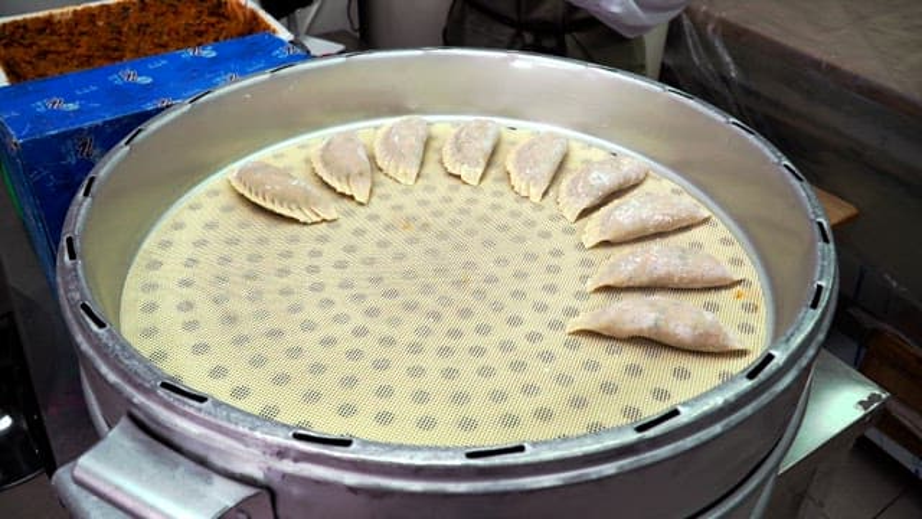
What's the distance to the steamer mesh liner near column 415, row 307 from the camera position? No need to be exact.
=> 72 centimetres or so.
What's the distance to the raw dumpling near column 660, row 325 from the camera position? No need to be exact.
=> 69 centimetres or so.
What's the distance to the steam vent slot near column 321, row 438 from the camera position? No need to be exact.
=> 53 centimetres or so.
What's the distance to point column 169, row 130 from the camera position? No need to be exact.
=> 77 centimetres or so.
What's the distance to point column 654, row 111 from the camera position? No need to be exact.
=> 84 centimetres or so.
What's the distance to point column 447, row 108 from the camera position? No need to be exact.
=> 92 centimetres or so.
